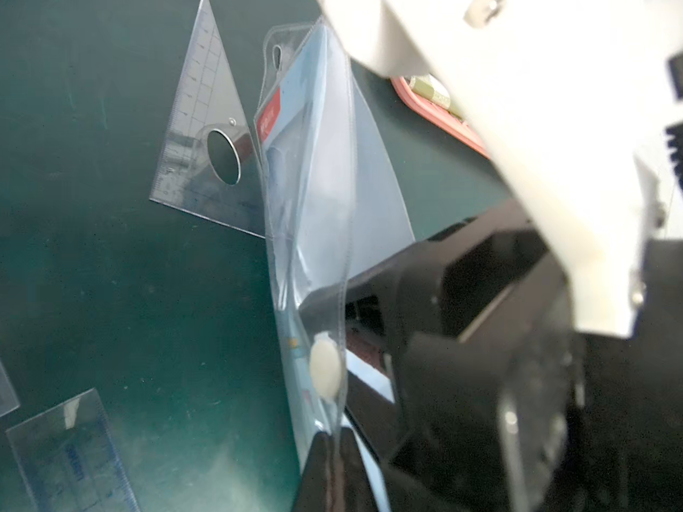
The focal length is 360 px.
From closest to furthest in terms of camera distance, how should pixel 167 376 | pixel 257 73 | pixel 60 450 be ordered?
pixel 60 450 → pixel 167 376 → pixel 257 73

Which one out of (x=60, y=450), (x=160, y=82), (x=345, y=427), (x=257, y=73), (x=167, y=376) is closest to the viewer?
(x=345, y=427)

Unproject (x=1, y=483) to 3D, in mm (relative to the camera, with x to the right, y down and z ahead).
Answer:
(-106, 67, 109)

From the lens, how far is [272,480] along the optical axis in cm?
16.4

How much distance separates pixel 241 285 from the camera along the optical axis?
173 millimetres

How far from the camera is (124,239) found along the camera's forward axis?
144mm

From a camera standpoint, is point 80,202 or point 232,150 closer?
point 80,202

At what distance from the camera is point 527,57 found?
0.171ft

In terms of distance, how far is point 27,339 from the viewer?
11.9 cm

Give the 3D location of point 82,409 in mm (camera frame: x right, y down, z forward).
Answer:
(-92, 51, 125)

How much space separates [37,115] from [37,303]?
2.66 inches

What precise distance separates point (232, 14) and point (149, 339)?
6.71 inches

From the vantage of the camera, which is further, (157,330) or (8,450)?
(157,330)

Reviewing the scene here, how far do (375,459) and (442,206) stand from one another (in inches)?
9.49

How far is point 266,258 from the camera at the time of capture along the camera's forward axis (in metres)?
0.184

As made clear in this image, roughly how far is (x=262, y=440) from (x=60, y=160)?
138 mm

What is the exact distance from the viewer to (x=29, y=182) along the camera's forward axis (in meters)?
0.128

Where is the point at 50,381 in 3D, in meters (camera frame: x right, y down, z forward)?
(-0.101, 0.041, 0.121)

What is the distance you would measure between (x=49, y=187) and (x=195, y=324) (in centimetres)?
7.4

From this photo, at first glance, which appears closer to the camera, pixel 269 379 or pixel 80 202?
pixel 80 202

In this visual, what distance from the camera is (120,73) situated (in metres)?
0.156

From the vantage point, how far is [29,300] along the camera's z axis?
122 mm

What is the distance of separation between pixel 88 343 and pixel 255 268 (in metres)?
0.075
